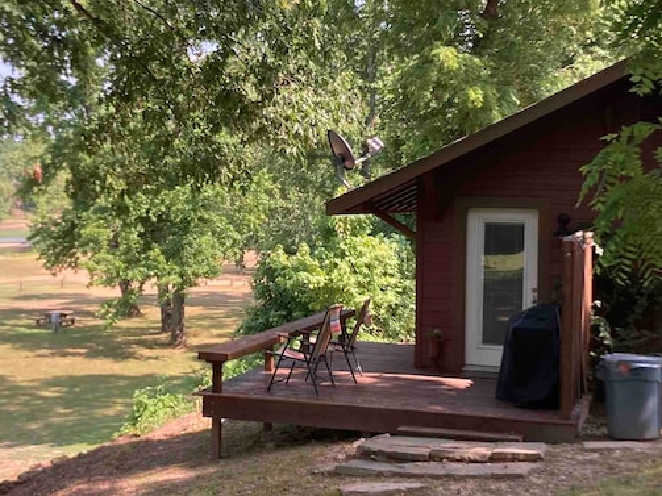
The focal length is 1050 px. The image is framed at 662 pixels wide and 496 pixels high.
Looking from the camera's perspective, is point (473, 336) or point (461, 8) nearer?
point (473, 336)

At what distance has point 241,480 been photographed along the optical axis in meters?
9.72

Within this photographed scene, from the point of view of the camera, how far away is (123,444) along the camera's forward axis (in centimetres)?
1353

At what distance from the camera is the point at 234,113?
12.2m

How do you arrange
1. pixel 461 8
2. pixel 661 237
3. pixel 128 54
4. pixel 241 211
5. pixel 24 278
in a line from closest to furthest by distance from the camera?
pixel 661 237
pixel 128 54
pixel 461 8
pixel 241 211
pixel 24 278

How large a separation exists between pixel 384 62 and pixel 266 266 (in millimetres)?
6975

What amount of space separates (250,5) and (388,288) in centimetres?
885

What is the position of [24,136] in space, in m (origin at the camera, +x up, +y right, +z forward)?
(1.31, -3.59, 12.08)

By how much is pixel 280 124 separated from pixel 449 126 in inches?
365

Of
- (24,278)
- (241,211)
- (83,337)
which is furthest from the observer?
(24,278)

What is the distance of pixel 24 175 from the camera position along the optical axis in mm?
19583

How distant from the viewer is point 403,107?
2191 cm

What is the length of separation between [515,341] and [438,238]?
2589 millimetres

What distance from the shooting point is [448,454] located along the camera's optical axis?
939 centimetres

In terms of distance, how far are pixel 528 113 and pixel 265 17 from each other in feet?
10.2

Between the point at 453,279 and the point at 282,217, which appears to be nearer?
the point at 453,279

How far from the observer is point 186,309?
1818 inches

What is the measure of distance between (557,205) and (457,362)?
223 cm

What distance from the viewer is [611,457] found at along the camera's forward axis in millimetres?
9049

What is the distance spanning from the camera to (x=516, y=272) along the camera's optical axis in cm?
1269

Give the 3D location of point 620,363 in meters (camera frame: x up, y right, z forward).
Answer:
(-1.06, 2.66, 9.87)

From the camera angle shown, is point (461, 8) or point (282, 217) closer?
point (461, 8)

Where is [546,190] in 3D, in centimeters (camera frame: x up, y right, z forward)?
(68, 251, 1244)
